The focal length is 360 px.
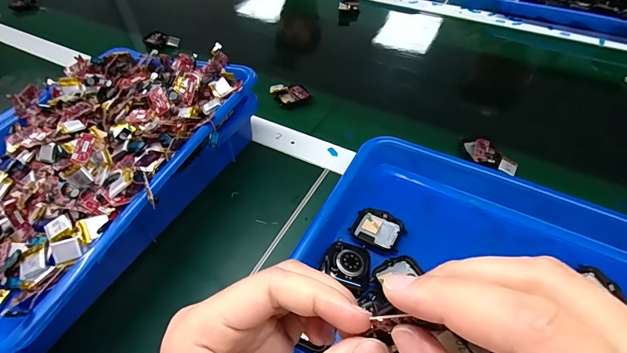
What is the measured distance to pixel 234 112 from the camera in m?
0.384

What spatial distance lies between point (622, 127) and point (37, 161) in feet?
7.091

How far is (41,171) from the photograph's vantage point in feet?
1.102

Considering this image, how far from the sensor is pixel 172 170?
30.0 cm

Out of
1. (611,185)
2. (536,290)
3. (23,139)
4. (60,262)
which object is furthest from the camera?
(611,185)

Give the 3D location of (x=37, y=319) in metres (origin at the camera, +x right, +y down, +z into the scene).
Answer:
(-0.170, 0.088, 0.223)

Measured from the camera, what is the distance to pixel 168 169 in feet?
0.973

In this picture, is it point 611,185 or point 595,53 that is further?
point 611,185

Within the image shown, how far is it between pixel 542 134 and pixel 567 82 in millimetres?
266

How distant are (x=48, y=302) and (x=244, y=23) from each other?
1982 mm

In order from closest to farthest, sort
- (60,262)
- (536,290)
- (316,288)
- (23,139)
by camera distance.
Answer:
(536,290) < (316,288) < (60,262) < (23,139)

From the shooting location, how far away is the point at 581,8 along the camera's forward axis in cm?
59.7

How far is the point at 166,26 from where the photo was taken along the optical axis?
1.549 meters

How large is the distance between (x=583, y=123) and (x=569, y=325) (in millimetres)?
2089

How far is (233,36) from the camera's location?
1.965m

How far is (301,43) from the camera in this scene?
4.926ft

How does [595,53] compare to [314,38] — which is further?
[314,38]

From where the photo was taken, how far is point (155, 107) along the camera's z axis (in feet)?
1.180

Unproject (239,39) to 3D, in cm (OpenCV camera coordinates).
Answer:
(-40.9, -75.9, 200.4)

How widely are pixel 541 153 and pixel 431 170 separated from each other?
1822 mm

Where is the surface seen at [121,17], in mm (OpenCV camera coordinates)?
(-663, -547, 1249)

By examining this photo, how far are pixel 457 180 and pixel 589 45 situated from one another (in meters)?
0.435
